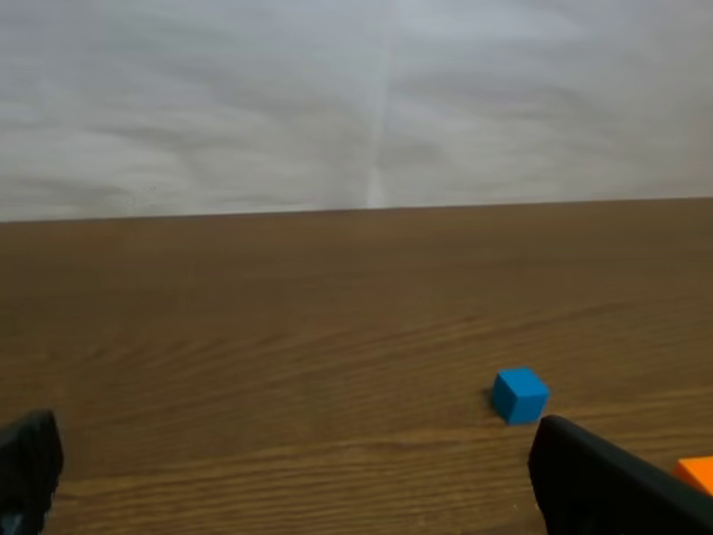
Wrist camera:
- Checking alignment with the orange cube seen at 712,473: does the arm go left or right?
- For the orange cube seen at 712,473, it's right.
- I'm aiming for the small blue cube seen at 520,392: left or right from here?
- I'd say right.
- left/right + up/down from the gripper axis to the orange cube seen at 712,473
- To line the gripper up with the orange cube seen at 712,473 in its own frame, it should move 7.7 in right and 4.7 in down.
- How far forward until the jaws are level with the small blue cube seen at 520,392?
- Still 7.9 in.
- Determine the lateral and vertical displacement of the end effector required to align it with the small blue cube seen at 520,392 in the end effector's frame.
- Move the gripper 5.8 in right and 6.1 in down.
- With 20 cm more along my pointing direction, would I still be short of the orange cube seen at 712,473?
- no
